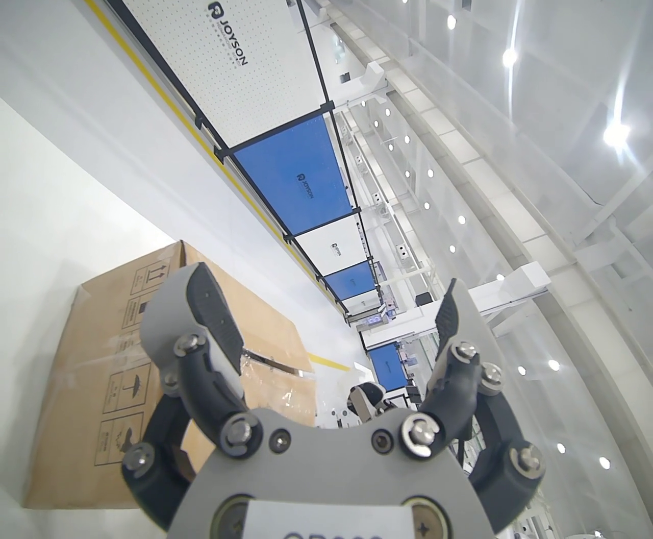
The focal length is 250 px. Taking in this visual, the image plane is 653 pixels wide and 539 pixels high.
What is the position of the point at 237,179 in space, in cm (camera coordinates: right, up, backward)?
(-96.8, 91.7, -245.6)

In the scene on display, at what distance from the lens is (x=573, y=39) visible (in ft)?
10.02

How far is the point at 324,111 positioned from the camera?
7.030ft

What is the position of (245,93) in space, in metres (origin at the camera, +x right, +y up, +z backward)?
(-0.688, 1.394, -1.865)

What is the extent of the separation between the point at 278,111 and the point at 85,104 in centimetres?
138.2

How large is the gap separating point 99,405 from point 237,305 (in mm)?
172

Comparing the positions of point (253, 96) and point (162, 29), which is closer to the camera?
point (162, 29)

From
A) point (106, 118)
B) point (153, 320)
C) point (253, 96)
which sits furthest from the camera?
point (253, 96)

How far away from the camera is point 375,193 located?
25.681ft

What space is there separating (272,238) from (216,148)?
3.642ft

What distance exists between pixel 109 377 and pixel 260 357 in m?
0.17

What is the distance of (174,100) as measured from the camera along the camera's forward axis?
1.74 m

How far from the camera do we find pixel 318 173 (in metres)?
2.69

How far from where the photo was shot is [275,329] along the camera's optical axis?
16.58 inches

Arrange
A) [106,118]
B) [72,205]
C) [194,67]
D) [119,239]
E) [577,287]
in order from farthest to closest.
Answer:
1. [577,287]
2. [194,67]
3. [106,118]
4. [119,239]
5. [72,205]

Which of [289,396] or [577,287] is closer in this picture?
[289,396]

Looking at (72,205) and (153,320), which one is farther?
(72,205)

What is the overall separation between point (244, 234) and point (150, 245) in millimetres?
1894

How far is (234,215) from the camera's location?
217.5 centimetres

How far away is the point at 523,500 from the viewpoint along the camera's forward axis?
0.05 m

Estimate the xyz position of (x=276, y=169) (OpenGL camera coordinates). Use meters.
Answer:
(-0.582, 1.045, -2.513)

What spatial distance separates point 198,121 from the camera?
6.365ft

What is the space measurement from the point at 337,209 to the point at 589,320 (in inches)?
222.59
